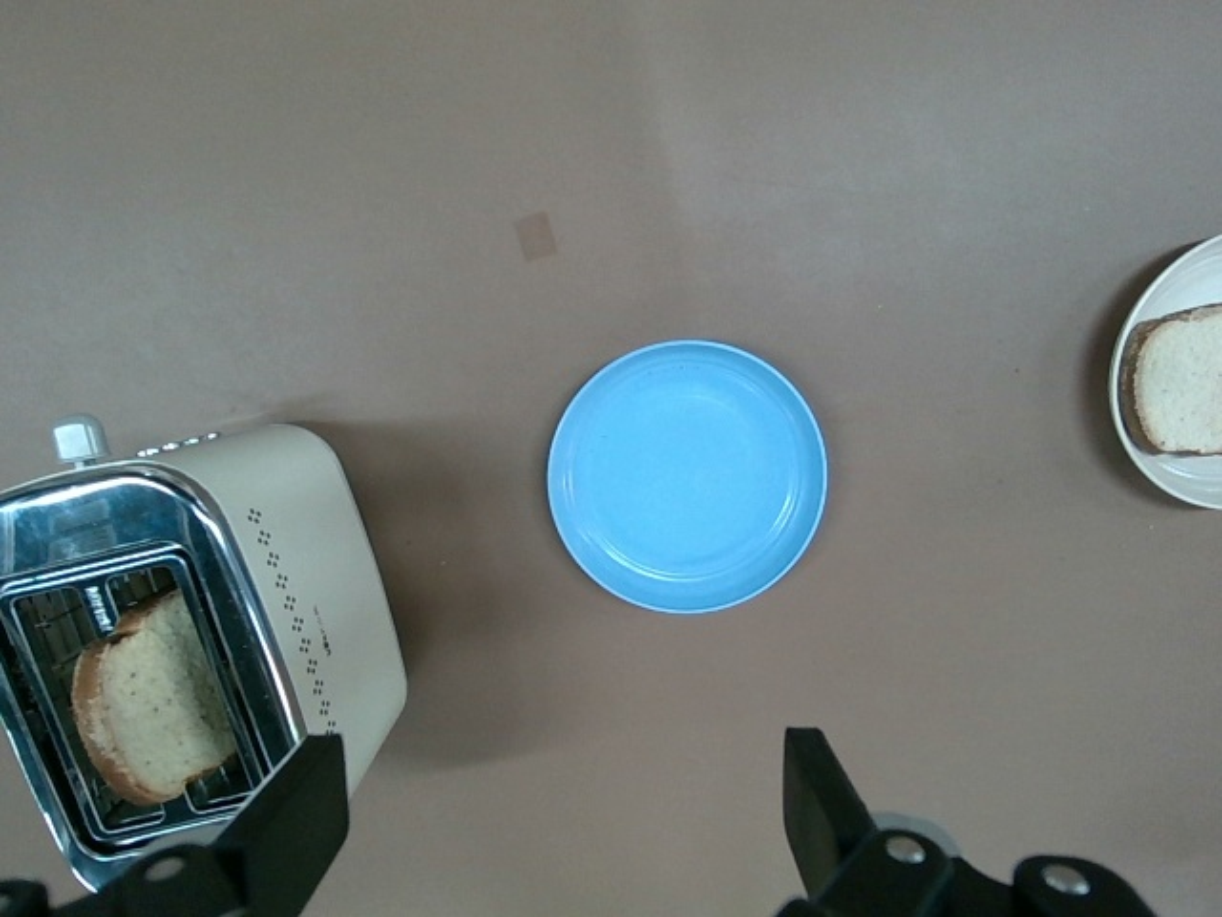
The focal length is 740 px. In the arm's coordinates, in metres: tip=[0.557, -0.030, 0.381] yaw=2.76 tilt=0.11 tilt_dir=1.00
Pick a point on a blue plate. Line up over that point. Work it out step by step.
Blue plate: at (690, 457)
Spot straight below the gripper: (614, 448)
Gap right in the picture ≈ 0.056 m
Gap up in the picture ≈ -0.008 m
Picture right, in the arm's axes = (cos(yaw), sin(yaw)) = (cos(2.76), sin(2.76)) = (-0.928, 0.372)
Picture up, in the arm's axes = (-sin(yaw), cos(yaw)) = (-0.372, -0.928)
Move = gap right * picture right + gap up * picture up = 0.056 * (-0.928, 0.372) + (-0.008) * (-0.372, -0.928) = (-0.049, 0.028) m
Goal = tip + move = (0.557, -0.030) + (-0.049, 0.028) = (0.508, -0.002) m
Length of the move = sqrt((-0.049)^2 + 0.028^2) = 0.056 m
Lined up to begin with (within 0.02 m)? 0.056 >= 0.02, so no
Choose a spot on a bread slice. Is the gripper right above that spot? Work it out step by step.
Bread slice: at (155, 730)
Spot straight below the gripper: (614, 448)
Gap right in the picture ≈ -0.228 m
Gap up in the picture ≈ -0.108 m
Picture right, in the arm's axes = (cos(yaw), sin(yaw)) = (cos(2.76), sin(2.76)) = (-0.928, 0.372)
Picture up, in the arm's axes = (-sin(yaw), cos(yaw)) = (-0.372, -0.928)
Move = gap right * picture right + gap up * picture up = -0.228 * (-0.928, 0.372) + (-0.108) * (-0.372, -0.928) = (0.252, 0.015) m
Goal = tip + move = (0.557, -0.030) + (0.252, 0.015) = (0.809, -0.015) m
Length of the move = sqrt(0.252^2 + 0.015^2) = 0.252 m
Lined up (within 0.02 m)? 0.252 >= 0.02, so no
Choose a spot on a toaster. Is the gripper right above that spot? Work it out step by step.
Toaster: at (235, 520)
Spot straight below the gripper: (614, 448)
Gap right in the picture ≈ -0.196 m
Gap up in the picture ≈ -0.009 m
Picture right, in the arm's axes = (cos(yaw), sin(yaw)) = (cos(2.76), sin(2.76)) = (-0.928, 0.372)
Picture up, in the arm's axes = (-sin(yaw), cos(yaw)) = (-0.372, -0.928)
Move = gap right * picture right + gap up * picture up = -0.196 * (-0.928, 0.372) + (-0.009) * (-0.372, -0.928) = (0.185, -0.065) m
Goal = tip + move = (0.557, -0.030) + (0.185, -0.065) = (0.742, -0.095) m
Length of the move = sqrt(0.185^2 + (-0.065)^2) = 0.196 m
Lined up (within 0.02 m)? 0.196 >= 0.02, so no
